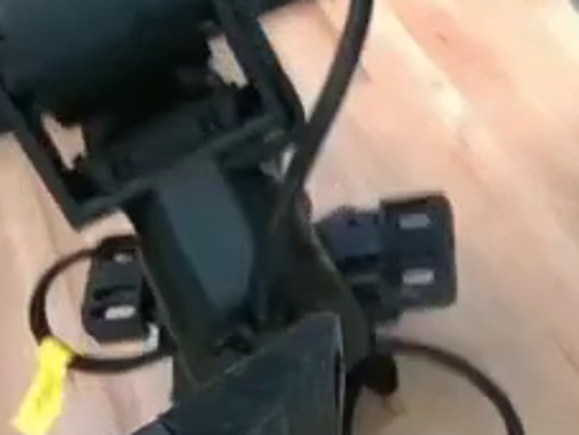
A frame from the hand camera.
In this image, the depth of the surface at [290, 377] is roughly 8 centimeters.
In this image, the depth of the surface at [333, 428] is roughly 10 centimeters.
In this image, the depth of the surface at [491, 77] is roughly 56 centimeters.
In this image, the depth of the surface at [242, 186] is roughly 28 centimeters.
